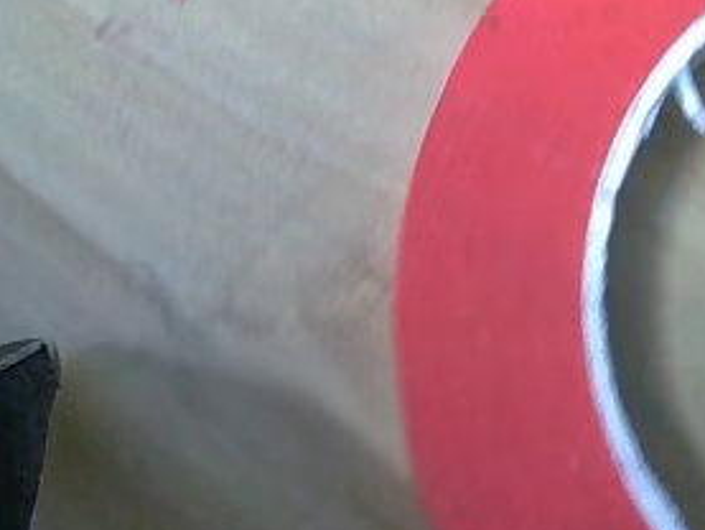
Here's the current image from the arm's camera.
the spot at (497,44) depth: 10.7cm
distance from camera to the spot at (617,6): 10.7cm
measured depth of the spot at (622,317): 10.6cm
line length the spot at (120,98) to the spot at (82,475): 4.2cm
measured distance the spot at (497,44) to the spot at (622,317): 3.1cm
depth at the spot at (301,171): 11.1cm
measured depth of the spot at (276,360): 10.6cm
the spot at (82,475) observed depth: 10.4cm
